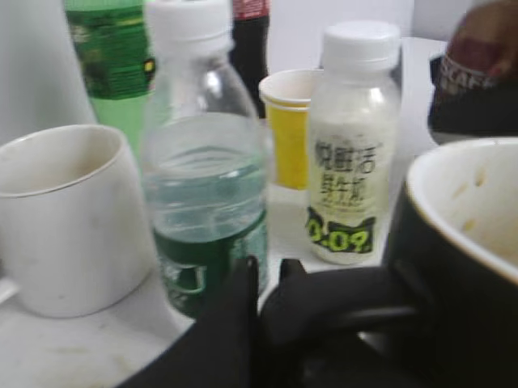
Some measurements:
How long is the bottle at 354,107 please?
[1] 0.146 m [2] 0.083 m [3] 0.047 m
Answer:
1
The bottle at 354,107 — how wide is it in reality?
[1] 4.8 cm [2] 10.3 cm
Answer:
1
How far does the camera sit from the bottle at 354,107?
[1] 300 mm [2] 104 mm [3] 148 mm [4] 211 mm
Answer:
4
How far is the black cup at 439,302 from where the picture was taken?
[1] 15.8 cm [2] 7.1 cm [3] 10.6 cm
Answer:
2
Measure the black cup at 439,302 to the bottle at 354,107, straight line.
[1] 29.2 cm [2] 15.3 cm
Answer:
2
